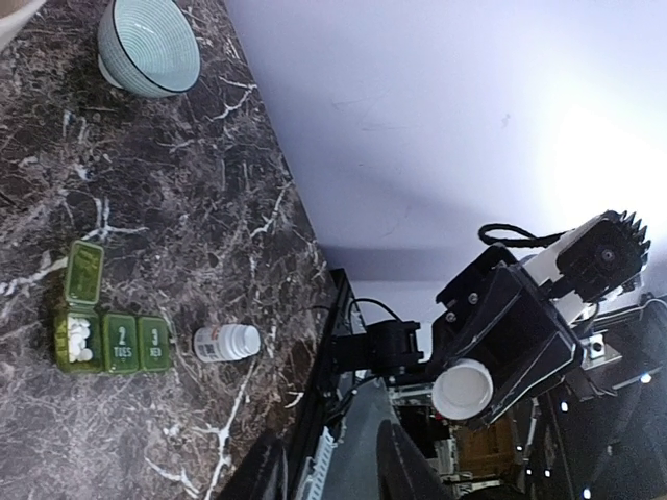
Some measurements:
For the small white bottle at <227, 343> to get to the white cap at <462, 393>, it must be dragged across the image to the right.
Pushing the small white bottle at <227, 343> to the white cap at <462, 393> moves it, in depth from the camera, closer
